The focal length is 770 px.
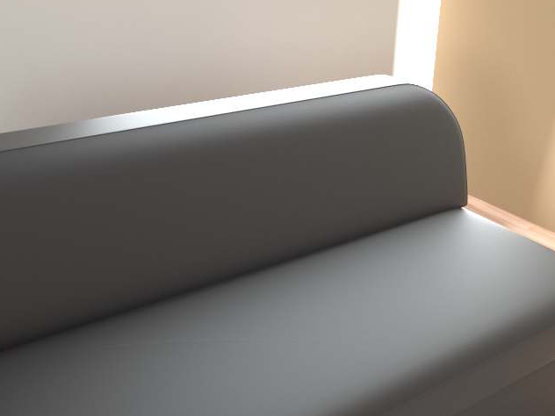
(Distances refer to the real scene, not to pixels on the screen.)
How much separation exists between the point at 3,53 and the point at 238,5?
0.95 meters

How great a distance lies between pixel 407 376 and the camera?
1746mm

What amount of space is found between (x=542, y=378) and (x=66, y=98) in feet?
5.85

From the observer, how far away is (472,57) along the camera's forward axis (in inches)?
144

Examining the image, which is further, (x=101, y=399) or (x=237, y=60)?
(x=237, y=60)

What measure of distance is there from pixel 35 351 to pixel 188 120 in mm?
693

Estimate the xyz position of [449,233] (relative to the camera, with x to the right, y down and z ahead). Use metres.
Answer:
(0.52, 0.07, 2.37)

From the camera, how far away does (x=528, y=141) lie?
353 cm

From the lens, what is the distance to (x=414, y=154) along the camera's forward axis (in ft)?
8.06

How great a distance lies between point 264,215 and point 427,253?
487mm

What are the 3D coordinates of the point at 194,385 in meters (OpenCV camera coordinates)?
(-0.17, 0.36, 1.67)

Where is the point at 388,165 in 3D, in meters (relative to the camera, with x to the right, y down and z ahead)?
(0.34, -0.13, 2.39)

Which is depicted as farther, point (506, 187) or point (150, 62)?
point (506, 187)

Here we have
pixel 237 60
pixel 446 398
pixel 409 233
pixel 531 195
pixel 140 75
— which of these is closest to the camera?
pixel 446 398

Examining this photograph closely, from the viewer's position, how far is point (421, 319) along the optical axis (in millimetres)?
1934

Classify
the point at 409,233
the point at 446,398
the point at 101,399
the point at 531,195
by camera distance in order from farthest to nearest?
the point at 531,195, the point at 409,233, the point at 446,398, the point at 101,399

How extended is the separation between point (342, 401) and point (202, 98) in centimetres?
172

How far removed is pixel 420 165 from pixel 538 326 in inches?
26.5

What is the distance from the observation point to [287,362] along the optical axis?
176 centimetres

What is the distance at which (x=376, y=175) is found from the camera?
236 cm

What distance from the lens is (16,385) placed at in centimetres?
165

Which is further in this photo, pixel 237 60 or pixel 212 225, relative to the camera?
pixel 237 60

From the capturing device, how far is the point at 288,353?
179cm
